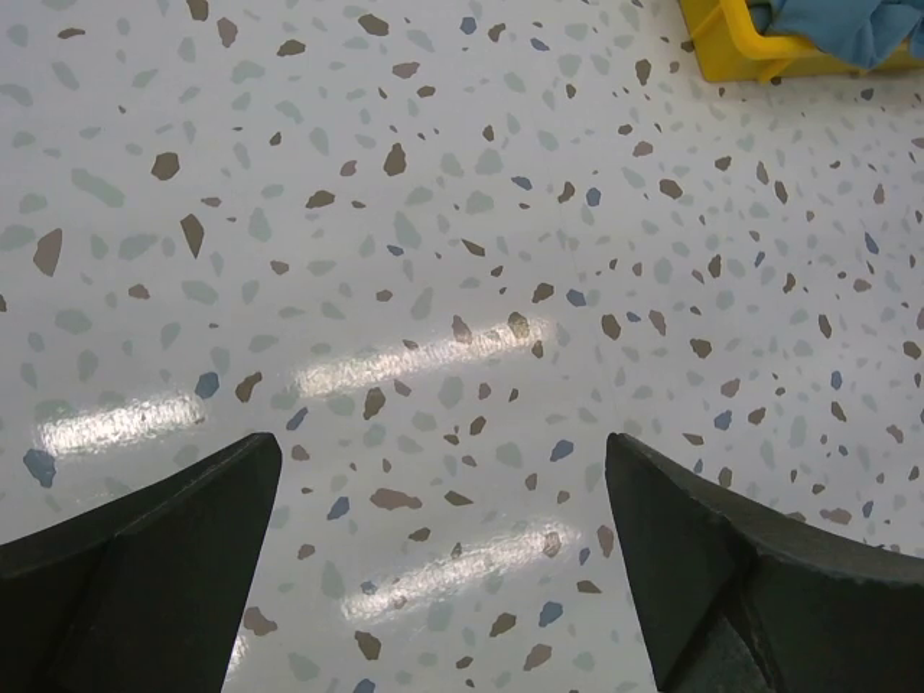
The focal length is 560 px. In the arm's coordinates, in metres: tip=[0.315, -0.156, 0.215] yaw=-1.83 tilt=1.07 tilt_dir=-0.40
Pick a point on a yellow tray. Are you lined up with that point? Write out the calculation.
Yellow tray: pixel (732, 54)
Going straight down, the gripper lands at: (364, 459)
Offset right in the image ≈ 0.267 m
Offset up in the image ≈ 0.314 m
Image right, in the arm's axes = (cos(yaw), sin(yaw)) = (cos(-1.83), sin(-1.83)) = (-0.256, -0.967)
Image up, in the arm's axes = (-sin(yaw), cos(yaw)) = (0.967, -0.256)
Move = offset right · image right + offset up · image up = 0.267 · (-0.256, -0.967) + 0.314 · (0.967, -0.256) = (0.235, -0.339) m
New position = tip + move = (0.315, -0.156) + (0.235, -0.339) = (0.550, -0.495) m
Length of the move = √(0.235² + (-0.339)²) = 0.412 m
Lined up (within 0.02 m)? 0.412 ≥ 0.02, so no
